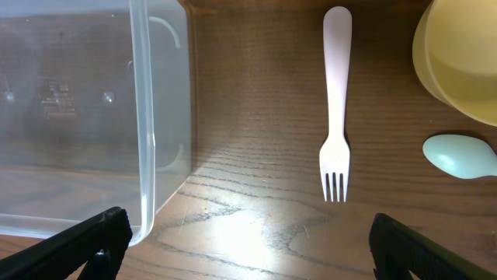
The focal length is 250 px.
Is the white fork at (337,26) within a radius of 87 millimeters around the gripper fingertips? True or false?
false
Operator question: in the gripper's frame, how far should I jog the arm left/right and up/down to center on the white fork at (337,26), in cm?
7.3 right; 7.0 up
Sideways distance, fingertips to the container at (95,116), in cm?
15.6 left
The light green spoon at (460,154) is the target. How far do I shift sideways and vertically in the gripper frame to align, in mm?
170 right; 23 down
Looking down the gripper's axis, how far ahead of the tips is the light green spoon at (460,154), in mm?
106
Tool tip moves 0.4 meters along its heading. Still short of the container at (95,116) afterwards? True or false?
false
